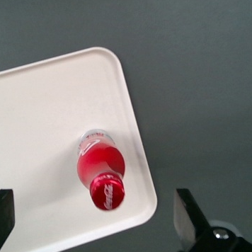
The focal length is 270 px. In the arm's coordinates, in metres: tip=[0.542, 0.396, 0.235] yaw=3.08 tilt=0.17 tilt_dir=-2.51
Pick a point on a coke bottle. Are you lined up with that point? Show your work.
Coke bottle: pixel (100, 171)
Spot straight below the gripper: (83, 145)
Offset right in the image ~ 0.013 m
Offset up in the image ~ -0.009 m
Image right, in the arm's axes = (cos(yaw), sin(yaw)) = (cos(3.08), sin(3.08)) = (-0.998, 0.062)
Image up, in the arm's axes = (-sin(yaw), cos(yaw)) = (-0.062, -0.998)
Move = offset right * image right + offset up * image up = 0.013 * (-0.998, 0.062) + (-0.009) * (-0.062, -0.998) = (-0.012, 0.010) m
Target = tip + move = (0.542, 0.396) + (-0.012, 0.010) = (0.530, 0.406) m
Length of the move = sqrt((-0.012)**2 + 0.010**2) = 0.016 m
Lined up (within 0.02 m)? 0.016 < 0.02, so yes
